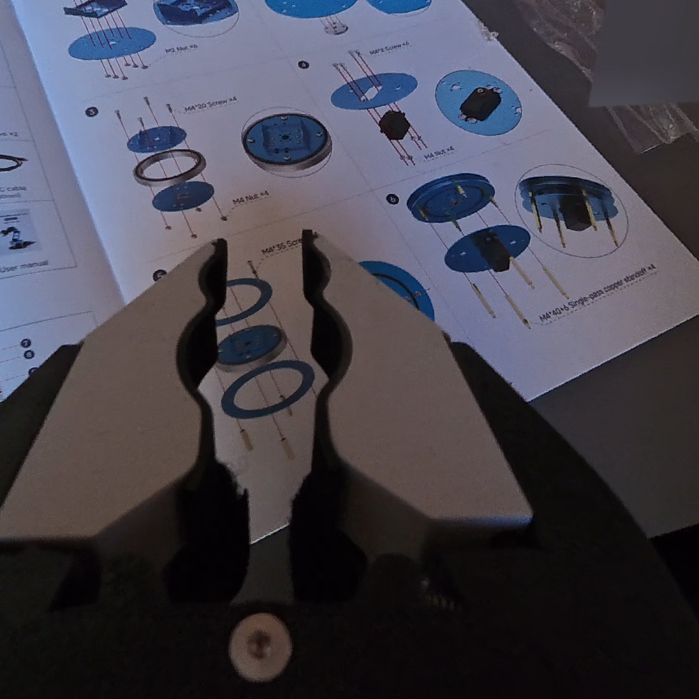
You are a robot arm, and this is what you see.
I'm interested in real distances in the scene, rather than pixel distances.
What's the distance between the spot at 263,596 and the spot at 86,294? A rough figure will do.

about 10 cm

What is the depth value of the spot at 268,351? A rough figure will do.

about 17 cm

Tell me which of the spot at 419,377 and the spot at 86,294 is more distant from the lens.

the spot at 86,294

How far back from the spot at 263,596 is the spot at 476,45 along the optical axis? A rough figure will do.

about 10 cm

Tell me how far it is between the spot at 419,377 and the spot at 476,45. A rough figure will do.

about 22 cm

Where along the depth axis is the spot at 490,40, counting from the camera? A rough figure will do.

about 25 cm

